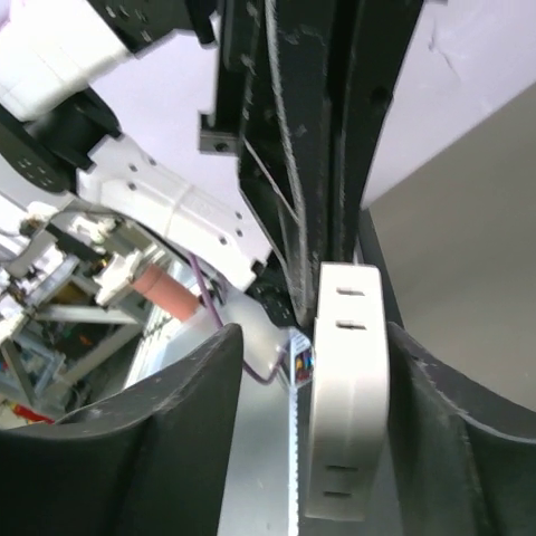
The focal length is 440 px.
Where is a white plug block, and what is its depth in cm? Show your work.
Position in the image: (351, 376)
Endpoints: (312, 390), (388, 394)
Apparent size = sqrt((388 - 312)^2 + (394 - 390)^2) = 76 px
Actual size: about 1.7 cm
Depth = focal length * actual size / apparent size = 440 * 1.7 / 76 = 9.8 cm
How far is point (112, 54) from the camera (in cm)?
28.0
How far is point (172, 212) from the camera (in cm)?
42.9
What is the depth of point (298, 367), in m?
0.57
